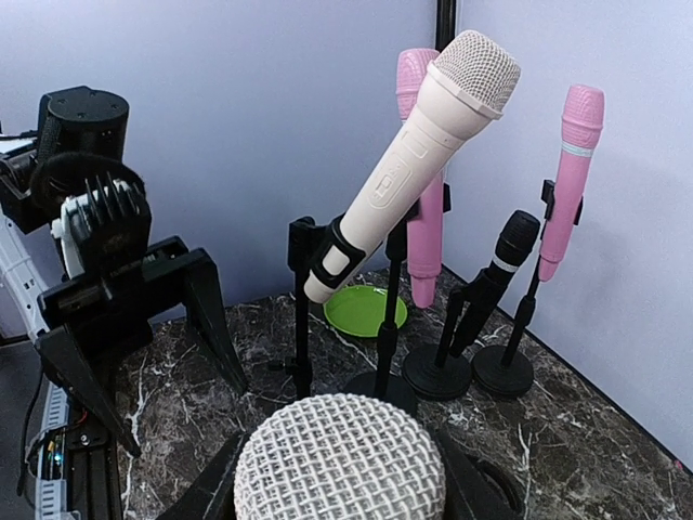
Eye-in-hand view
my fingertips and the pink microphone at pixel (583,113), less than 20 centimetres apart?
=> No.
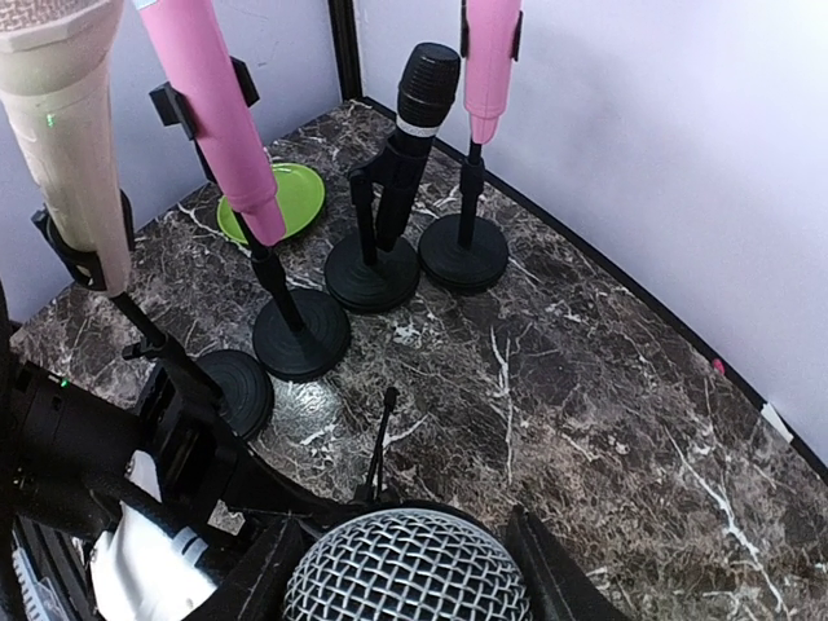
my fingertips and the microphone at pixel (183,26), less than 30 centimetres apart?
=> Yes.
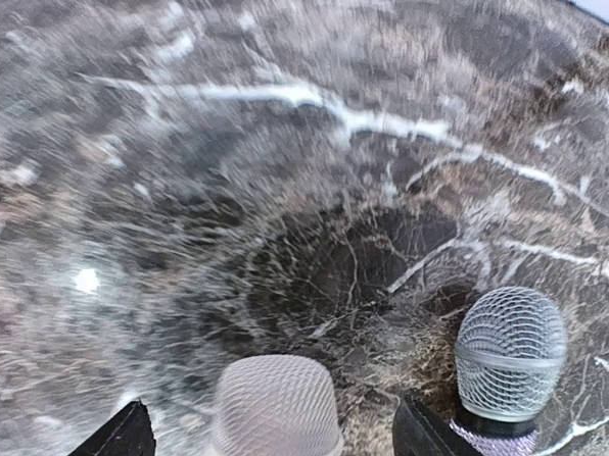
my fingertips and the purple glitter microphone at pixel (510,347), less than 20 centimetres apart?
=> Yes.
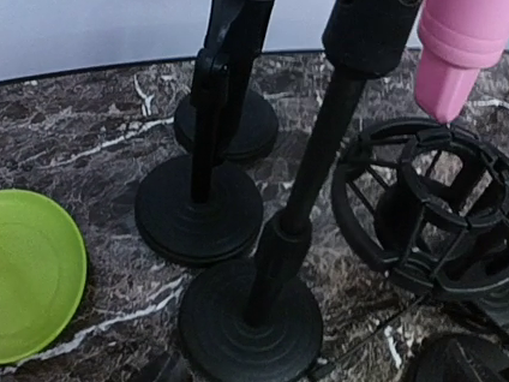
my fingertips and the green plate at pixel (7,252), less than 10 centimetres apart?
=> No.
